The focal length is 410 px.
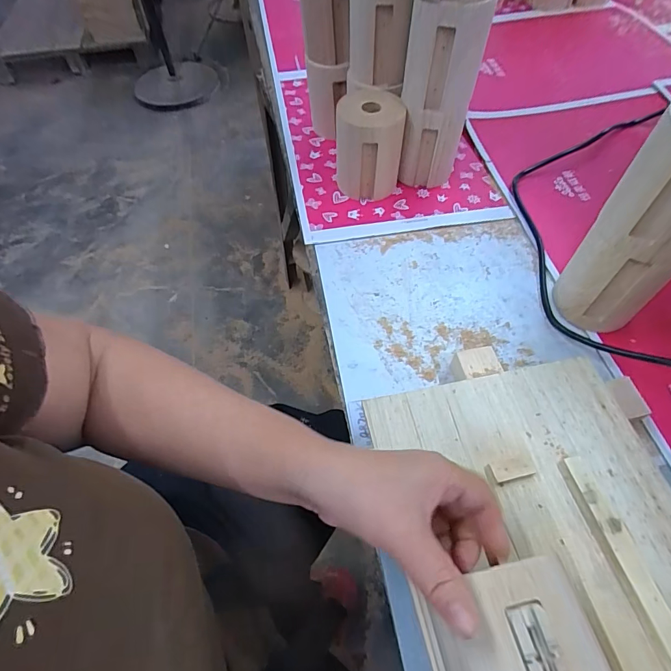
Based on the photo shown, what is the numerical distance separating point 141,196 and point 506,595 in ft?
6.059

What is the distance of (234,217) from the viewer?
5.050 ft

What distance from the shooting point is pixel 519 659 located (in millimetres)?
186

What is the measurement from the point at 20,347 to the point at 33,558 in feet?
0.396

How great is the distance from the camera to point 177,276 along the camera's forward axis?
1435 mm

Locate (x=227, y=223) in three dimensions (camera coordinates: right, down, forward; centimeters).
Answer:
(-40.2, -41.5, 154.2)

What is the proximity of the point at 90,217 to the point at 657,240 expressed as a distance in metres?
1.788

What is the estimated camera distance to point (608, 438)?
13.09 inches

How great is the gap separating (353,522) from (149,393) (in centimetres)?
14.8

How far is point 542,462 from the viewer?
0.323 m

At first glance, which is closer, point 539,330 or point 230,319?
point 539,330

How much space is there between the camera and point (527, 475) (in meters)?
0.313

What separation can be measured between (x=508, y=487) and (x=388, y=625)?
720mm

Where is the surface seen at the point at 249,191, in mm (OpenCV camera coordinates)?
(-348, -581, 1682)

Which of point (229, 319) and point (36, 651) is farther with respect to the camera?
point (229, 319)

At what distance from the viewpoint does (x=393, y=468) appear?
0.228m

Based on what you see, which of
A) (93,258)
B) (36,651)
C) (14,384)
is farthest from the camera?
(93,258)

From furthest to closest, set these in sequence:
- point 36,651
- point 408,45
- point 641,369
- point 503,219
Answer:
point 503,219
point 408,45
point 641,369
point 36,651

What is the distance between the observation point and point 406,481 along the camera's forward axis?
219 mm

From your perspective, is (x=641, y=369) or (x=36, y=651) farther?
(x=641, y=369)

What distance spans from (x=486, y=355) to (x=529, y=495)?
4.93 inches

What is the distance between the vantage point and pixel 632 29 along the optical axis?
2.613 feet

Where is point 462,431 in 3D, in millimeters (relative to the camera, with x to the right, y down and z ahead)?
(105, 80, 339)
